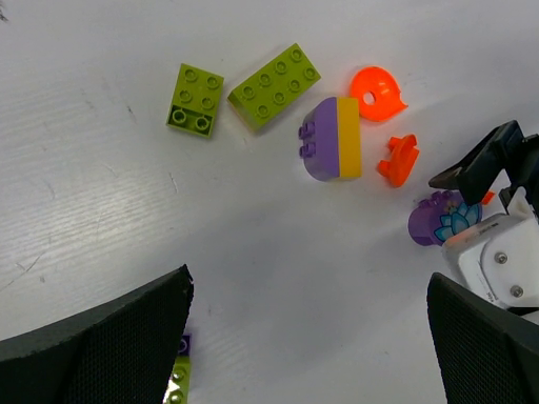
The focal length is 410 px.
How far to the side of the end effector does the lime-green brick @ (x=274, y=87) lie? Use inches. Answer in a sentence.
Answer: For the fingers to line up with the lime-green brick @ (x=274, y=87), the hand should shift 1.3 in to the left.
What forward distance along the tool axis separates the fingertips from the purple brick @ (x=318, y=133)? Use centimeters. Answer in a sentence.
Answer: Depth-wise, along the approach, the purple brick @ (x=318, y=133) lies in front of the fingers by 18.0 cm.
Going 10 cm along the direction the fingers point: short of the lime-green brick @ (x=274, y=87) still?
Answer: Yes
